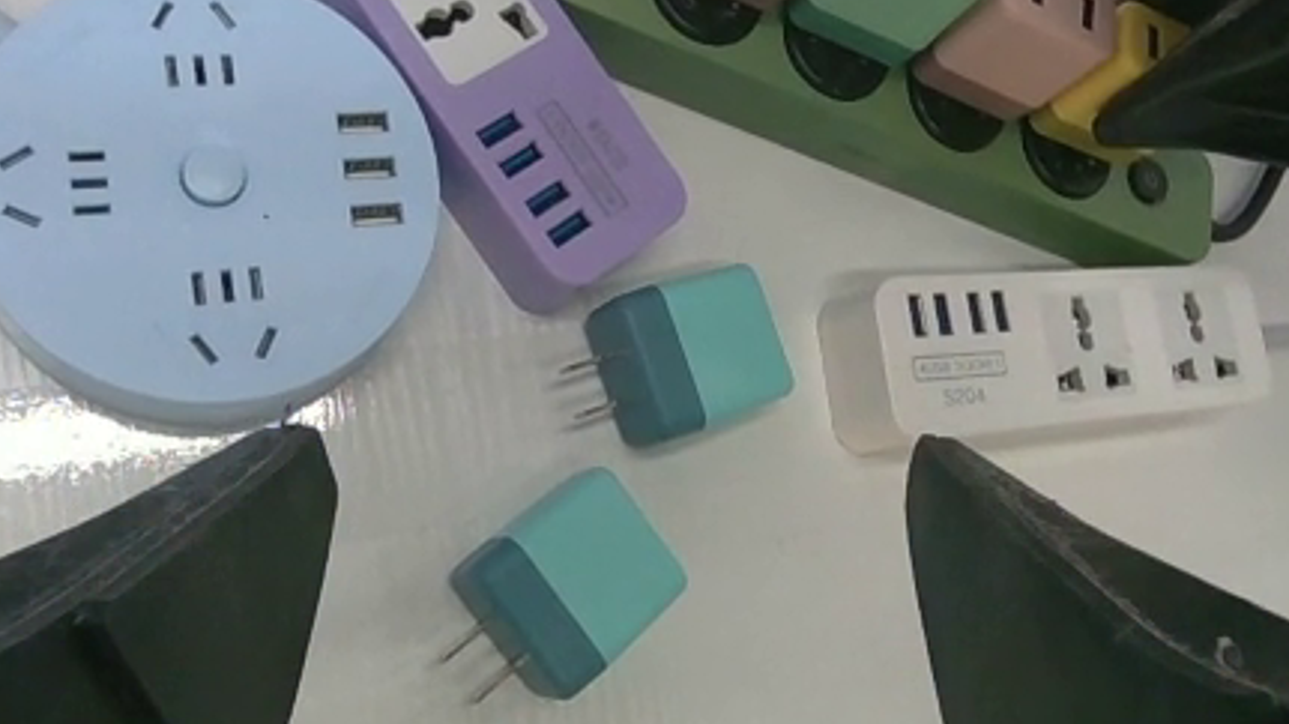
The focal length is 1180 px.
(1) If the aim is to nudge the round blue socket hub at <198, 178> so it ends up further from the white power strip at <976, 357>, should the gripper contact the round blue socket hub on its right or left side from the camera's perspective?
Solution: right
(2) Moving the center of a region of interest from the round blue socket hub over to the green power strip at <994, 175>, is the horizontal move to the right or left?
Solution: right
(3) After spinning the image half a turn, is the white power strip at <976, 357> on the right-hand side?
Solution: no
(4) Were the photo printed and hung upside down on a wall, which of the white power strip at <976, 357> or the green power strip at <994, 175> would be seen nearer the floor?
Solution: the green power strip
